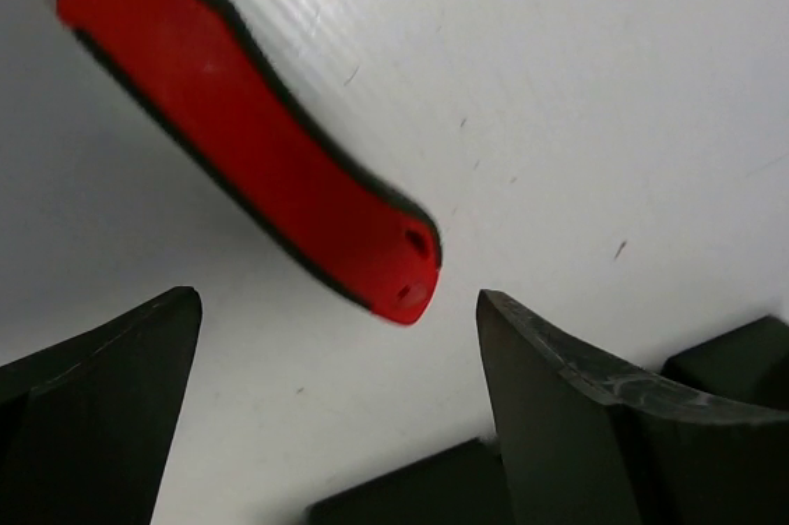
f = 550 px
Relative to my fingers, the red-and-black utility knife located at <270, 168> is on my left.
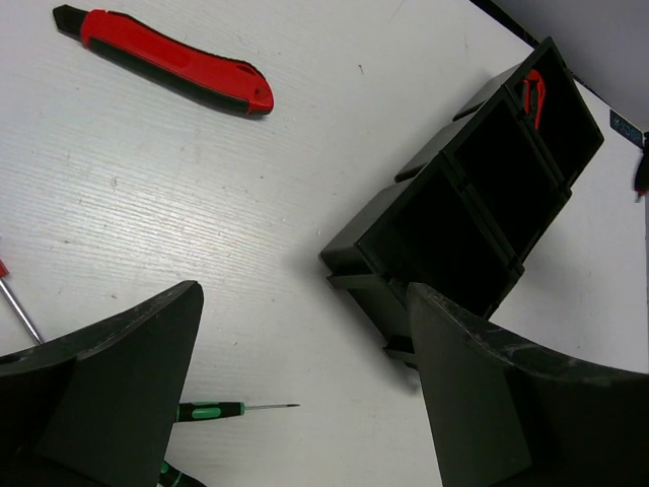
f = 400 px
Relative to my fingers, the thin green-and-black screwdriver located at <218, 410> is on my left.
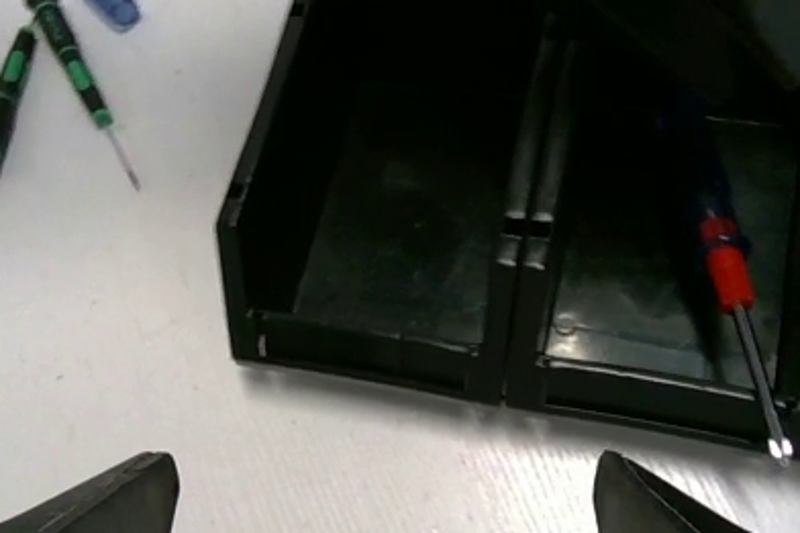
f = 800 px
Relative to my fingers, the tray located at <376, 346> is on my left.
